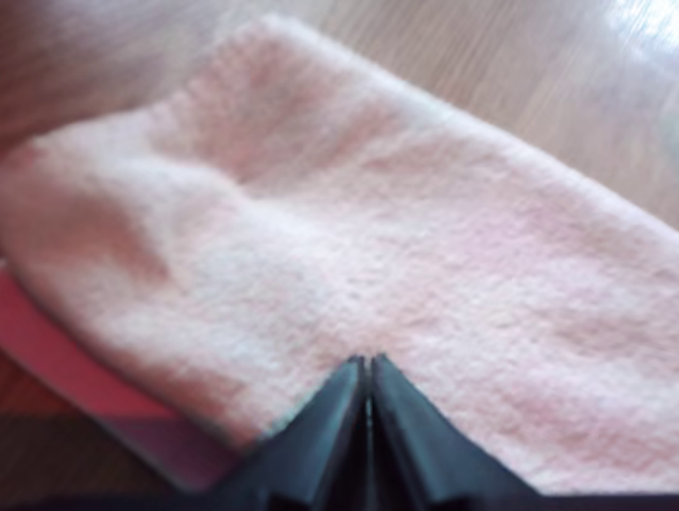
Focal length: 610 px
<question>Distance from camera: which is greater, pixel x=625, y=184 or pixel x=668, y=36?</question>
<answer>Pixel x=668, y=36.</answer>
<question>Pixel x=483, y=49 is how far from the camera?</question>
<answer>24.4 cm.</answer>
<question>Which is at a greater distance from the camera, pixel x=197, y=335 or pixel x=142, y=60?</question>
<answer>Pixel x=142, y=60.</answer>
<question>How far into the scene is pixel x=106, y=376, counting from the camera?</question>
<answer>13.4 cm.</answer>
